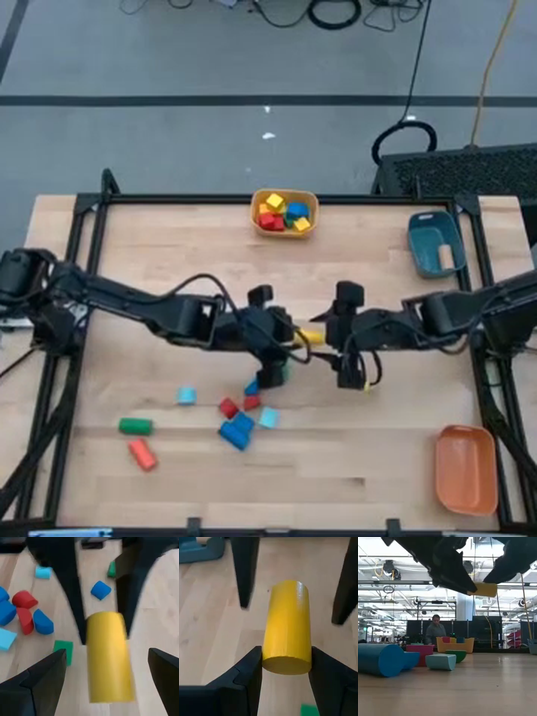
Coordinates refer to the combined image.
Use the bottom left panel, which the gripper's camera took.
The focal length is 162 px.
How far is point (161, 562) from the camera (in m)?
0.465
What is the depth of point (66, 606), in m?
0.322
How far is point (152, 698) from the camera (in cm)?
25.8
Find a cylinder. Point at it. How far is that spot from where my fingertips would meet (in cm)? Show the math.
Where the fingertips would meet: pixel (106, 654), depth: about 10.9 cm
Cylinder: pixel (109, 656), depth: about 10.4 cm
Forward = object depth - fingertip depth = 10.4 - 10.9 = -0.5 cm
Right of the fingertips: about 0.1 cm
Down from the fingertips: about 0.0 cm
Straight-line distance = sqrt(forward^2 + right^2 + down^2) = sqrt((-0.5)^2 + 0.1^2 + 0.0^2) = 0.5 cm
